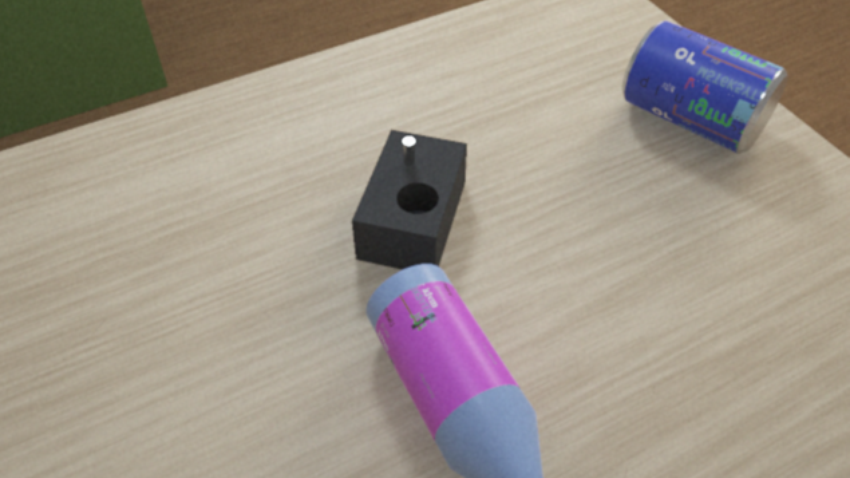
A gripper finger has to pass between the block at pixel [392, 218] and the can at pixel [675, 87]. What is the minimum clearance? 15.4 cm.
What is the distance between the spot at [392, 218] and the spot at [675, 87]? 25.6 cm.
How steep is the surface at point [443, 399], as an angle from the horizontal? 41 degrees.
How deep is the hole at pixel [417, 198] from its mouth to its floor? 3.1 cm.
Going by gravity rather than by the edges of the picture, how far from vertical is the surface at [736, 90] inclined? 50 degrees.
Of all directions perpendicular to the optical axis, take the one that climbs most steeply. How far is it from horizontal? 39 degrees.
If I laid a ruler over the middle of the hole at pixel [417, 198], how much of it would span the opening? 3.0 cm.
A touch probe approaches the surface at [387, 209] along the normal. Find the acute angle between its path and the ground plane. 90 degrees.
